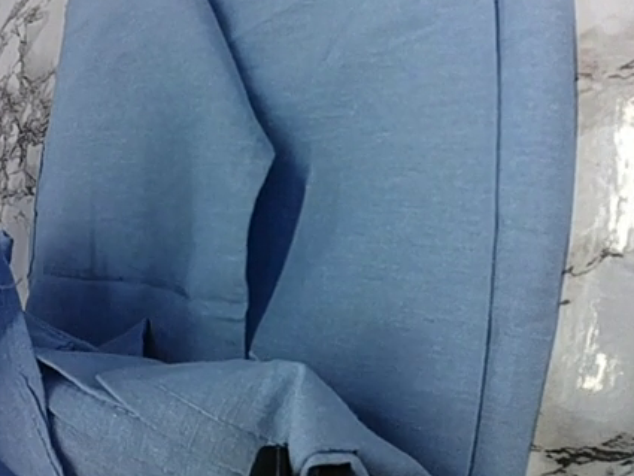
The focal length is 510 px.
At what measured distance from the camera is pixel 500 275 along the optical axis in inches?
4.82

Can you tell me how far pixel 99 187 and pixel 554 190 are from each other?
0.588 feet

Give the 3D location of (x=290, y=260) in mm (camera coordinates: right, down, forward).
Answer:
(-8, 7, 155)

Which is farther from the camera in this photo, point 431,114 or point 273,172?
point 273,172

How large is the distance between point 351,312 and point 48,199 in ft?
0.591

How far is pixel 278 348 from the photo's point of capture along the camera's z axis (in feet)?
0.508

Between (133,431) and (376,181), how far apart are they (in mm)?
100

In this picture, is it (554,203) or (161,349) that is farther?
(161,349)

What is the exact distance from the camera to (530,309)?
0.118 metres

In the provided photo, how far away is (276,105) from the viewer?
16.1cm

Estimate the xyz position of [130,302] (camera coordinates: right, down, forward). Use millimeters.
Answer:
(-76, 27, 200)

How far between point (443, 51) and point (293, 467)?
11.2 centimetres

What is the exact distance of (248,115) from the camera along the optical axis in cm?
15.5

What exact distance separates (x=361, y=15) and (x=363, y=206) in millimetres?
60

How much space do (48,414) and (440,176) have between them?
14.2cm

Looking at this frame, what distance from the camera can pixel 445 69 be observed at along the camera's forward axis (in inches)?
5.26

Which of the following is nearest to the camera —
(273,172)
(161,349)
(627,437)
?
(627,437)

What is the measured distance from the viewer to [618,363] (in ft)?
0.352

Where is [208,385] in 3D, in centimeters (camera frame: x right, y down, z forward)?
(-2.9, 4.0, 13.4)

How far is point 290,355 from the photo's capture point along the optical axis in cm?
15.2

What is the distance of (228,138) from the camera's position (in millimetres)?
157

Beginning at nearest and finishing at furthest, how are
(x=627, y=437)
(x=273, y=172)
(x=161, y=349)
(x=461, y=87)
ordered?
(x=627, y=437) → (x=461, y=87) → (x=273, y=172) → (x=161, y=349)

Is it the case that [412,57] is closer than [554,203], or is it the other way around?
[554,203]
